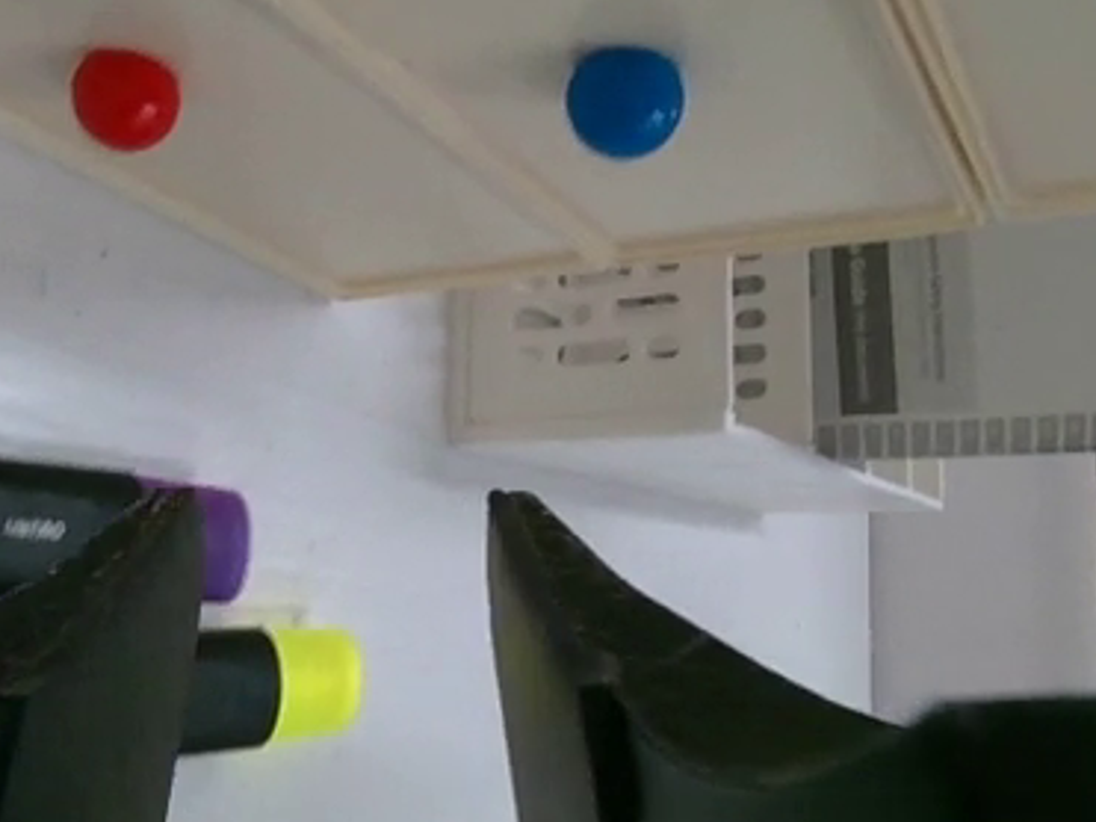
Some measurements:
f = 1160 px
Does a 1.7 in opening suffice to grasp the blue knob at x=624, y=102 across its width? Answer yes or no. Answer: Yes
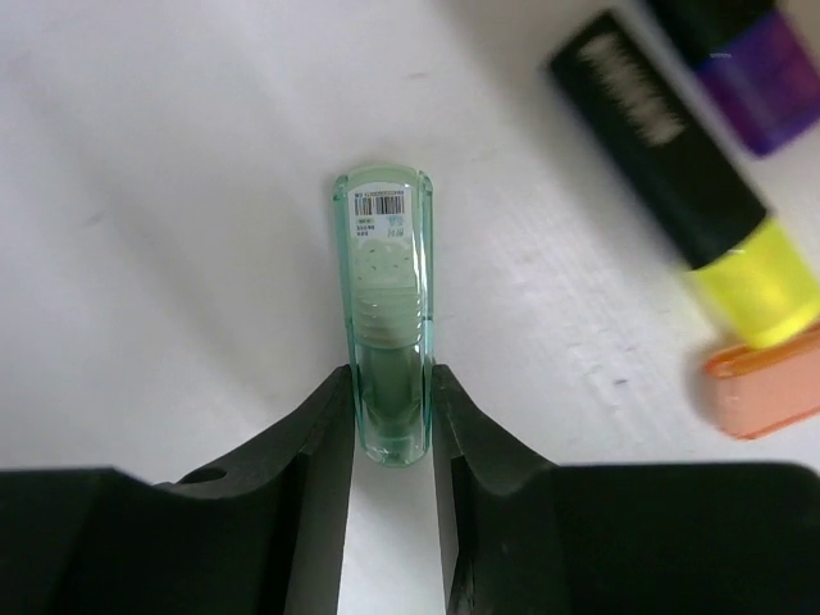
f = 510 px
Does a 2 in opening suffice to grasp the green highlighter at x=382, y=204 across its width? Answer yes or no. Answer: Yes
